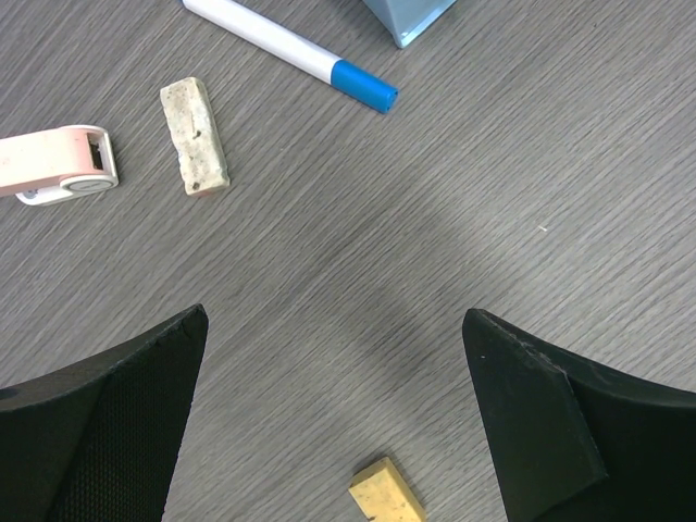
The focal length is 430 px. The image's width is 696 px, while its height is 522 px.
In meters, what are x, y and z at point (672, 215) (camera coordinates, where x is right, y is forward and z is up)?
(0.135, 0.176, 0.020)

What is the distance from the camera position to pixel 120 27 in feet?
0.723

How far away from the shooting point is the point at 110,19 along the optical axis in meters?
0.221

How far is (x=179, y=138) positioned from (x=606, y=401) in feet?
0.656

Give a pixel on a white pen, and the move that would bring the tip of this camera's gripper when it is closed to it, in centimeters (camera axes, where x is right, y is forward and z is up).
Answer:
(293, 51), offset (-2.2, 4.6, 11.6)

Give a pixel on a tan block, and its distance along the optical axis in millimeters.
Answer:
(387, 494), 192 millimeters

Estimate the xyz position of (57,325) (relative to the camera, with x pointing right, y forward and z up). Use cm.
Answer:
(-16.3, 23.6, -3.5)

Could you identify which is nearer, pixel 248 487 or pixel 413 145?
pixel 413 145

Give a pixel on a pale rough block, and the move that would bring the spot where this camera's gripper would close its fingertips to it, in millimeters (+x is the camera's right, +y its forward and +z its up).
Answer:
(196, 134), offset (-69, 53, 80)

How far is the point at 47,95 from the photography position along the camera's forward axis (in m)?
0.230

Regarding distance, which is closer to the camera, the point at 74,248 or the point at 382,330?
the point at 382,330

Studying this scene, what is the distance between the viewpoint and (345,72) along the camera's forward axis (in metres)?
0.188

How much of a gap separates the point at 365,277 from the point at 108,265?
14.0cm

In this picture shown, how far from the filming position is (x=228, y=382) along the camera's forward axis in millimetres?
218

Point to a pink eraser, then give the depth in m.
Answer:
(49, 164), 0.194 m

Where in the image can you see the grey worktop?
(489, 196)

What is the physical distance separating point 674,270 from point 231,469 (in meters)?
0.228

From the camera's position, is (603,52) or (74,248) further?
(74,248)

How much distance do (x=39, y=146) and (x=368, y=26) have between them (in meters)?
0.161

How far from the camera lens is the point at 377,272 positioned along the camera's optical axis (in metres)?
0.201

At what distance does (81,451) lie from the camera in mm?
76

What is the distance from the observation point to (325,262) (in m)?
0.205
